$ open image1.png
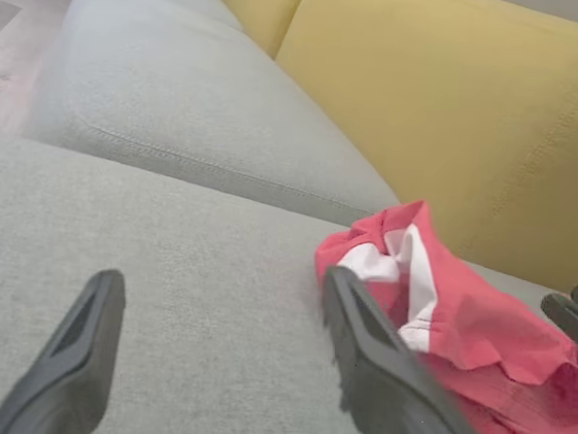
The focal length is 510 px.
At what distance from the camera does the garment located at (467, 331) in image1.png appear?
29.4 cm from the camera.

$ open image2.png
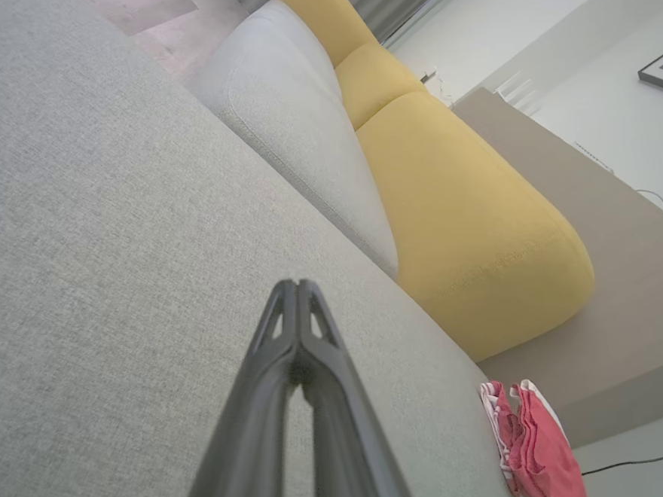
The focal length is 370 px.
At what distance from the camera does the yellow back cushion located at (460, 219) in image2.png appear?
92.9 cm.

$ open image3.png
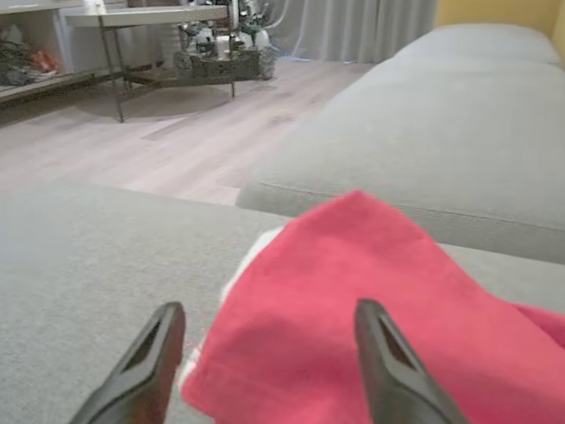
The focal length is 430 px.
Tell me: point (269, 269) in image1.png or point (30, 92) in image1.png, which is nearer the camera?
Point (269, 269) in image1.png is closer to the camera.

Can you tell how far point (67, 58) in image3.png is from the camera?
I'd estimate 241.3 cm.

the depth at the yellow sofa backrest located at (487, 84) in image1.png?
I'd say 83.0 cm.

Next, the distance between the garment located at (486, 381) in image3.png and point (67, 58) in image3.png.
It's about 273.5 cm.

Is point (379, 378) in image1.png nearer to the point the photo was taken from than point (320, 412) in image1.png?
yes

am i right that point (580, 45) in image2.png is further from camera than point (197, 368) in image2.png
yes

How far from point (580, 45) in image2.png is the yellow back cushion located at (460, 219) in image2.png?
Just about 153.0 cm.

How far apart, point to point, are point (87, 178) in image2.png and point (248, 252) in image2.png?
approx 12.6 cm

